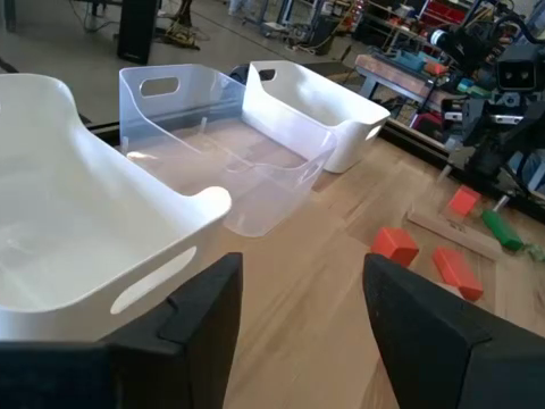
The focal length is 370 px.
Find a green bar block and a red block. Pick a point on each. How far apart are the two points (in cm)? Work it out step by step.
Green bar block: at (499, 226), depth ≈ 51.7 cm
Red block: at (457, 273), depth ≈ 36.5 cm
Gap in the image plane ≈ 14.1 cm
Depth gap = 51.7 - 36.5 = 15.2 cm
Total distance = √(gap in the image plane² + depth gap²) = √(14.1² + 15.2²) = 20.7 cm
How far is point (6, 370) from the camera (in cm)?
3.5
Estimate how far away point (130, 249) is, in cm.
26.6
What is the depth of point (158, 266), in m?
0.174
